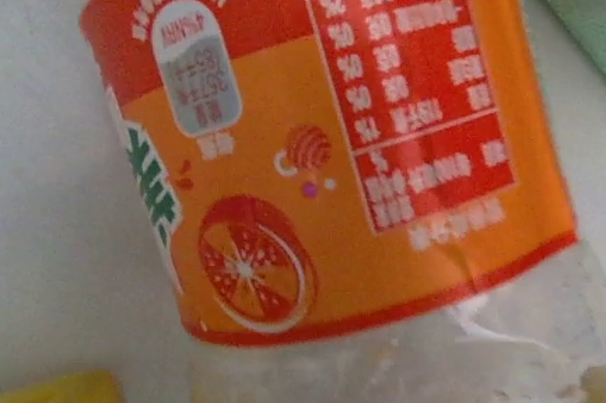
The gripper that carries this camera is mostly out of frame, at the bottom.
In the wrist view, how should the gripper be shifted to sit in line with the orange-labelled plastic bottle at [337, 109]? (in m) Answer: To face the orange-labelled plastic bottle at [337, 109] head-on, the hand should translate 0.001 m left and 0.054 m up.
